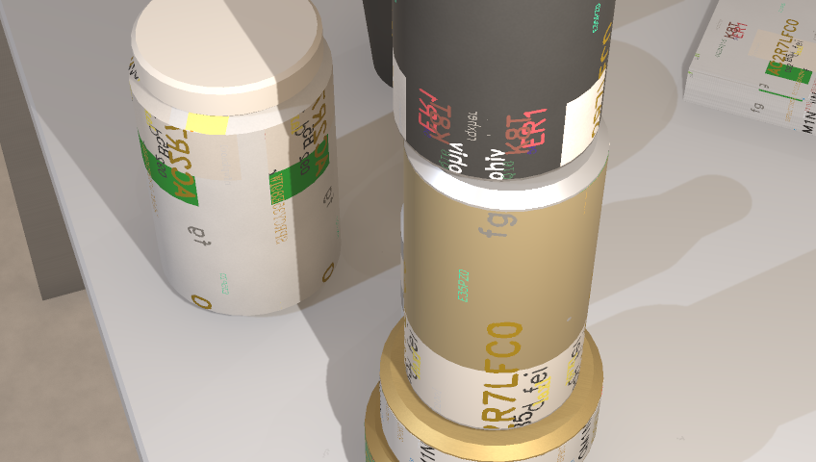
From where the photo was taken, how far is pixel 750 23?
0.790 meters

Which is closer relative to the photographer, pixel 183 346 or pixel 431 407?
pixel 431 407

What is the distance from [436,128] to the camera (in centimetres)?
45.4

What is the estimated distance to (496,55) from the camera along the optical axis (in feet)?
1.395

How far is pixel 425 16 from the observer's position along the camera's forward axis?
427 millimetres

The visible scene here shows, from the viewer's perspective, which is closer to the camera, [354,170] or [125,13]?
[354,170]

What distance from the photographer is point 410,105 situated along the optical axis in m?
0.459

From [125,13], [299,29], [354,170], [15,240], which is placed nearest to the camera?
[299,29]

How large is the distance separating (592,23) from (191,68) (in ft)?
0.692

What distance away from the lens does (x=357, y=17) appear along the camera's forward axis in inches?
32.56

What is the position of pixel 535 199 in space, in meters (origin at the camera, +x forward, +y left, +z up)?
(0.465, -0.039, 0.010)

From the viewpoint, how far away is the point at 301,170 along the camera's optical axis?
62.4cm

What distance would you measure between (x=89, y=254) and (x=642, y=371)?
25.9 cm

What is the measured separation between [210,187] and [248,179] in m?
0.017

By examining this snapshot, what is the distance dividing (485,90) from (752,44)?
38.0 centimetres

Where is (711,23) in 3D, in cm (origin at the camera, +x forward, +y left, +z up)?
(79.0, -15.8, 10.8)

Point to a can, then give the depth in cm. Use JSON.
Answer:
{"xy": [498, 287], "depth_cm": 49.0}

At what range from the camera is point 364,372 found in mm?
659
